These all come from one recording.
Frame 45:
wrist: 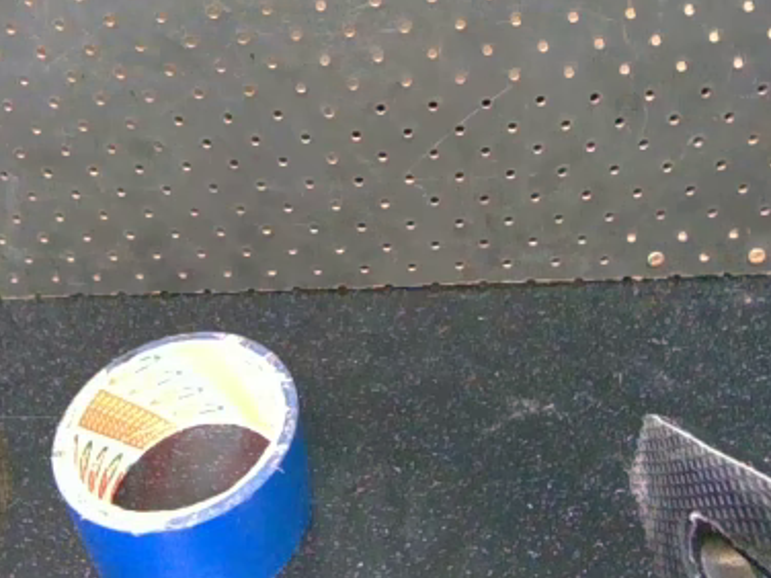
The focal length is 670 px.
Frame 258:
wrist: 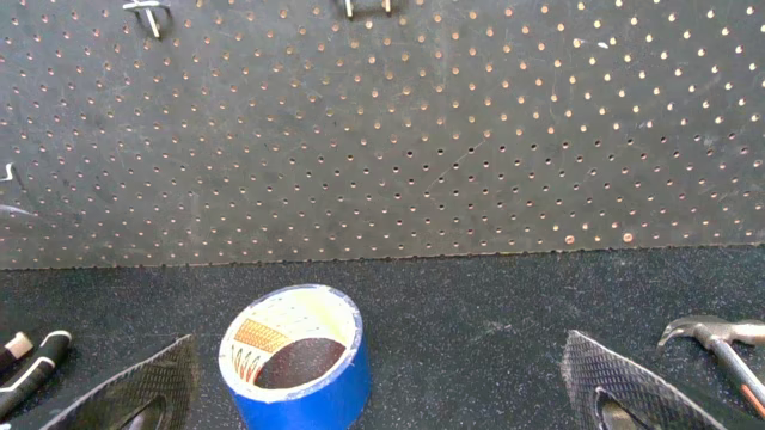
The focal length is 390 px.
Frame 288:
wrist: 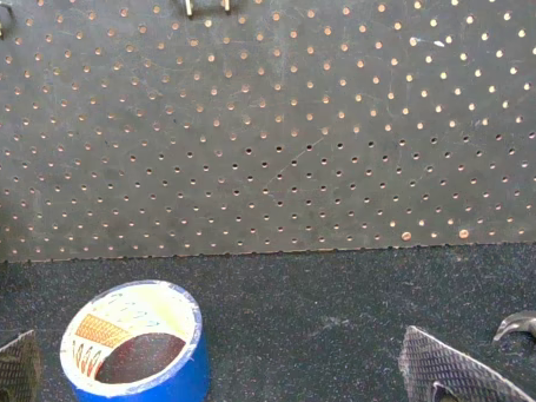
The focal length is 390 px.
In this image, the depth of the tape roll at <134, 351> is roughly 28.7 centimeters.
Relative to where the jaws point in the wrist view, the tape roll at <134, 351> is 15.2 centimeters down.
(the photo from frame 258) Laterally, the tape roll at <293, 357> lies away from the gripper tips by 6.7 centimeters left.
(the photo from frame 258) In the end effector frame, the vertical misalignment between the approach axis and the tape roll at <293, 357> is 15.2 centimeters down.
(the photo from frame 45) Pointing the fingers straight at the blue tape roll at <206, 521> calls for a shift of 3.6 centimeters left and 10.1 centimeters down.
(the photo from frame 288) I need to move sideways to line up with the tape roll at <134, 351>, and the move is 6.7 centimeters left.
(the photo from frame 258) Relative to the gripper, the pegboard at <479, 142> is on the right.
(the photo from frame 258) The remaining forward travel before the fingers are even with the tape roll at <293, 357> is 13.0 centimeters.
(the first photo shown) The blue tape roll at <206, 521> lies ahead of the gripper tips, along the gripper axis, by 6.1 centimeters.
